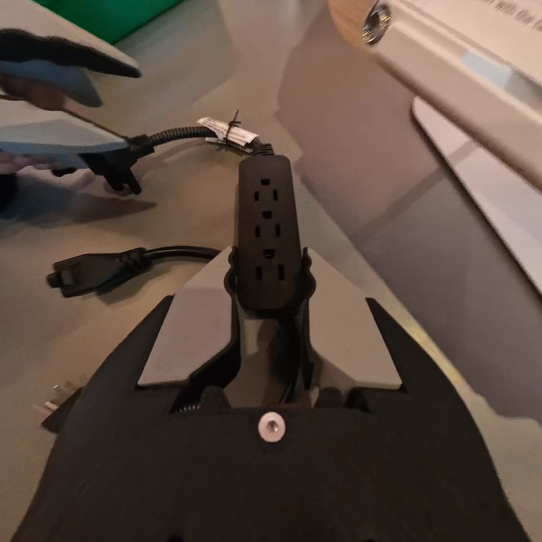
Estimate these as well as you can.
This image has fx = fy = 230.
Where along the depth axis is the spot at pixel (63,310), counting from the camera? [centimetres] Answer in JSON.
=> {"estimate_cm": 19.3}
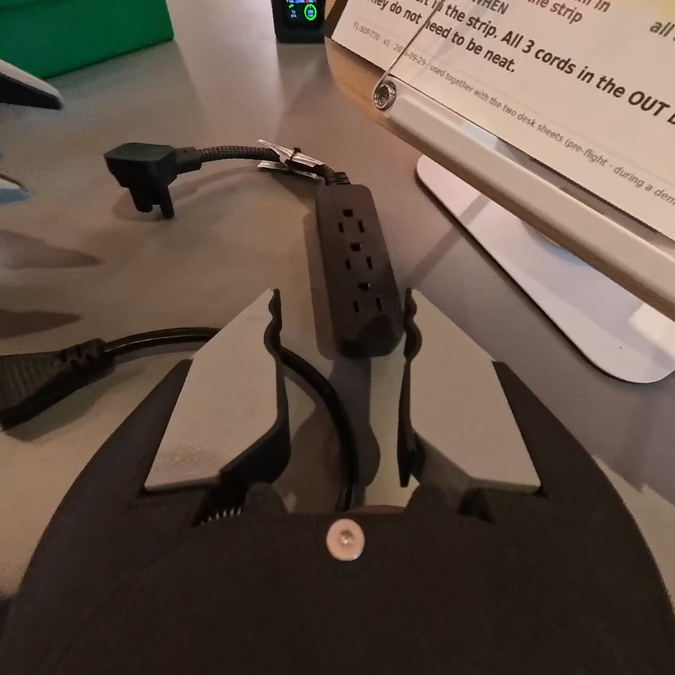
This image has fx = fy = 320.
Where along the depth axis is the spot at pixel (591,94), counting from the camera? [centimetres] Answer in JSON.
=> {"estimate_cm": 11.0}
